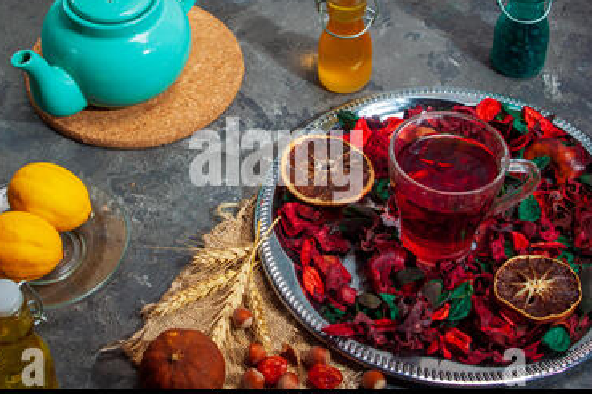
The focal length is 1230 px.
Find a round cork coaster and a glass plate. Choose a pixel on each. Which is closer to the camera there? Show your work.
Round cork coaster: pixel (170, 104), depth: about 110.3 cm
Glass plate: pixel (77, 249), depth: about 98.6 cm
Compare the depths: 98.6 < 110.3
Answer: glass plate
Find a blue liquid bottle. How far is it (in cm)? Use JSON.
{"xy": [523, 18], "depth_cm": 108.1}
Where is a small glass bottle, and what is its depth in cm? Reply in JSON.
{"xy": [345, 34], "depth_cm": 107.4}
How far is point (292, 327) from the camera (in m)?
0.94
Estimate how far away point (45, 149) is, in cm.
107.7
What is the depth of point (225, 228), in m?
1.01
